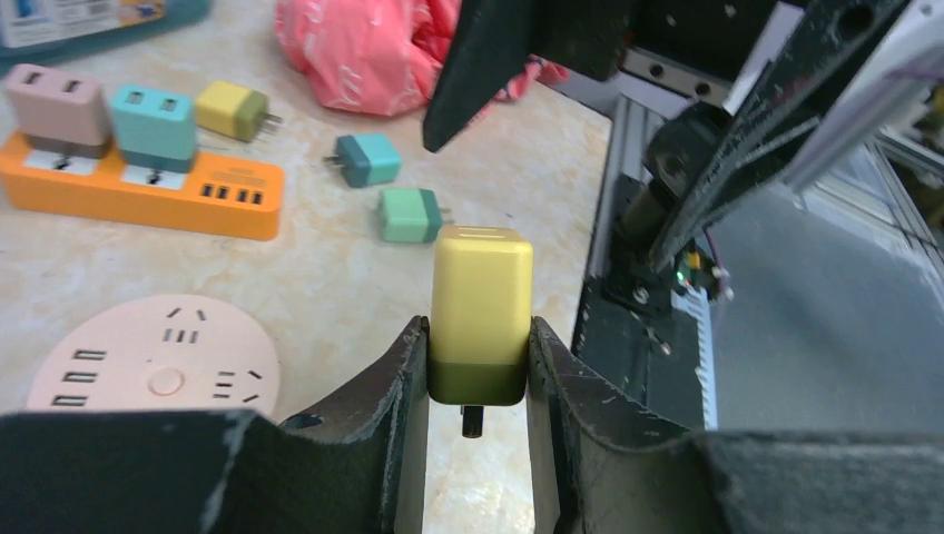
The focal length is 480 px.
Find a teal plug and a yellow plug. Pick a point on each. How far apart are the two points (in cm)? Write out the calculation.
Teal plug: pixel (365, 156), depth ≈ 40.2 cm
Yellow plug: pixel (480, 317), depth ≈ 12.4 cm
Gap in the image plane ≈ 14.2 cm
Depth gap = 40.2 - 12.4 = 27.8 cm
Straight-line distance = √(gap in the image plane² + depth gap²) = √(14.2² + 27.8²) = 31.2 cm
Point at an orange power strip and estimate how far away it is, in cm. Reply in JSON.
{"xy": [220, 200], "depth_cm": 31.9}
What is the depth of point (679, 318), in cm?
44.8
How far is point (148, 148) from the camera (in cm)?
30.1
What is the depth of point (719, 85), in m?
0.188
